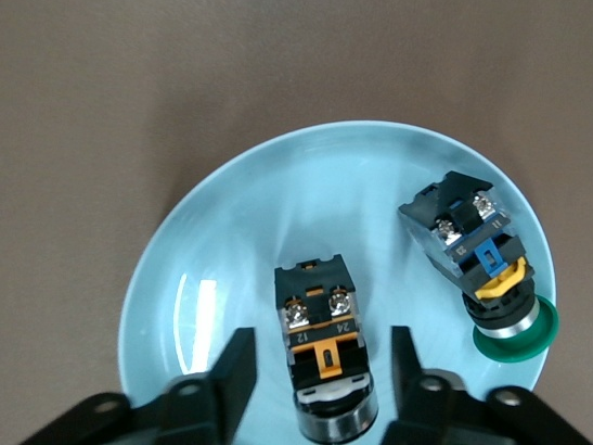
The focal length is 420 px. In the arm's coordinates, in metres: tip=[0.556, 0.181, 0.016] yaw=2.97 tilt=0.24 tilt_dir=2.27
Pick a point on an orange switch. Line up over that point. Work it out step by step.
Orange switch: at (323, 342)
Going straight down, the gripper lands at: (323, 348)
Offset right in the picture ≈ -0.002 m
Offset up in the picture ≈ 0.010 m
Picture right, in the arm's axes = (cos(yaw), sin(yaw)) = (cos(2.97), sin(2.97)) = (-0.985, 0.171)
Picture up, in the arm's axes = (-sin(yaw), cos(yaw)) = (-0.171, -0.985)
Move = offset right * picture right + offset up * picture up = -0.002 * (-0.985, 0.171) + 0.010 * (-0.171, -0.985) = (0.000, -0.010) m
Goal = tip + move = (0.556, 0.181) + (0.000, -0.010) = (0.556, 0.171) m
Distance to move = sqrt(0.000^2 + (-0.010)^2) = 0.010 m
Already lined up (within 0.02 m)? 0.010 < 0.02, so yes
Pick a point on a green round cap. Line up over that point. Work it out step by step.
Green round cap: at (518, 341)
Going straight down, the gripper lands at: (323, 348)
Offset right in the picture ≈ 0.081 m
Offset up in the picture ≈ -0.006 m
Picture right, in the arm's axes = (cos(yaw), sin(yaw)) = (cos(2.97), sin(2.97)) = (-0.985, 0.171)
Picture up, in the arm's axes = (-sin(yaw), cos(yaw)) = (-0.171, -0.985)
Move = offset right * picture right + offset up * picture up = 0.081 * (-0.985, 0.171) + (-0.006) * (-0.171, -0.985) = (-0.079, 0.020) m
Goal = tip + move = (0.556, 0.181) + (-0.079, 0.020) = (0.477, 0.201) m
Distance to move = sqrt((-0.079)^2 + 0.020^2) = 0.081 m
Already lined up (within 0.02 m)? 0.081 >= 0.02, so no
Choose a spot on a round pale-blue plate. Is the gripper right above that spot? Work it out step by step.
Round pale-blue plate: at (217, 249)
Going straight down, the gripper lands at: (323, 348)
Offset right in the picture ≈ -0.040 m
Offset up in the picture ≈ 0.035 m
Picture right, in the arm's axes = (cos(yaw), sin(yaw)) = (cos(2.97), sin(2.97)) = (-0.985, 0.171)
Picture up, in the arm's axes = (-sin(yaw), cos(yaw)) = (-0.171, -0.985)
Move = offset right * picture right + offset up * picture up = -0.040 * (-0.985, 0.171) + 0.035 * (-0.171, -0.985) = (0.033, -0.041) m
Goal = tip + move = (0.556, 0.181) + (0.033, -0.041) = (0.589, 0.140) m
Distance to move = sqrt(0.033^2 + (-0.041)^2) = 0.053 m
Lined up (within 0.02 m)? 0.053 >= 0.02, so no
